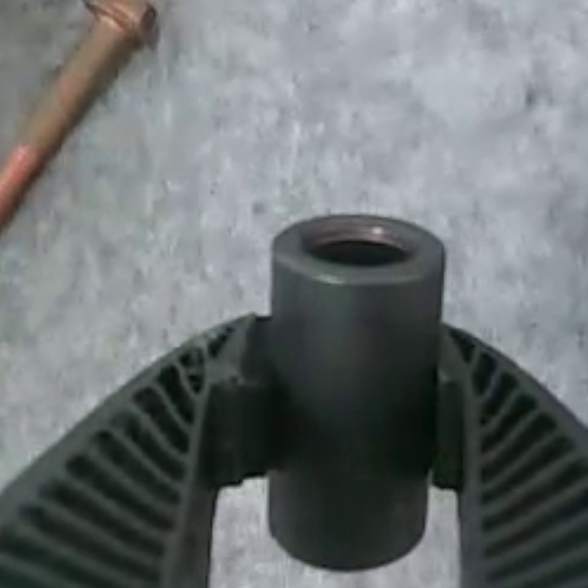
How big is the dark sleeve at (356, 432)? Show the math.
Real size ≈ 4.3 cm
Endpoints: (356, 216), (356, 570)
Size in pixels = 570 - 216 = 354 px
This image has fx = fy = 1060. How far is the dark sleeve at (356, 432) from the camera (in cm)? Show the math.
Depth = focal length · real size / size in pixels = 1060 · 4.3 / 354 = 12.9 cm
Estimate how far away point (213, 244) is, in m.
0.257
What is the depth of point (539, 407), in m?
0.114
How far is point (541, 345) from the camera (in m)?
0.230
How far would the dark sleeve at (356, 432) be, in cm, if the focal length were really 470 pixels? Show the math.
Depth = focal length · real size / size in pixels = 470 · 4.3 / 354 = 5.7 cm
